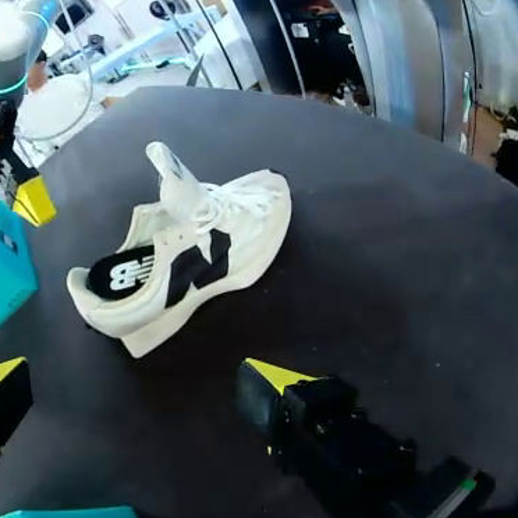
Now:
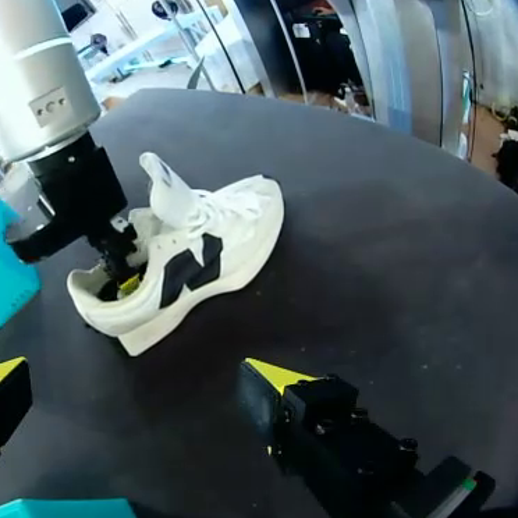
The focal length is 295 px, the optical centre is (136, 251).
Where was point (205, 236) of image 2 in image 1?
[213, 231]
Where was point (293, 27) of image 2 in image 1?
[291, 26]
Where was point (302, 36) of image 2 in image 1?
[301, 36]
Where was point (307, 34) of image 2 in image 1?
[305, 33]
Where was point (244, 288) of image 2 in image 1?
[252, 287]
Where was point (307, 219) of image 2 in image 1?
[314, 216]
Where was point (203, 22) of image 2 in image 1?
[201, 23]
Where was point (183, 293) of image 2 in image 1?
[189, 291]
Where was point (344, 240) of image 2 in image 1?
[352, 236]
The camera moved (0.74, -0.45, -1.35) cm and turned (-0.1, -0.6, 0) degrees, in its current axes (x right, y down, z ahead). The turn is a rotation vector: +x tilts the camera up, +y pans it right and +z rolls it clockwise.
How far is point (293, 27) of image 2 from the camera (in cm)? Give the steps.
In image 1: (291, 26)
Lens distortion: too large to triangulate
Estimated depth ≈ 137.6 cm
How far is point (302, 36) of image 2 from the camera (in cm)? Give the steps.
In image 1: (301, 36)
Lens distortion: too large to triangulate
Estimated depth ≈ 137.8 cm
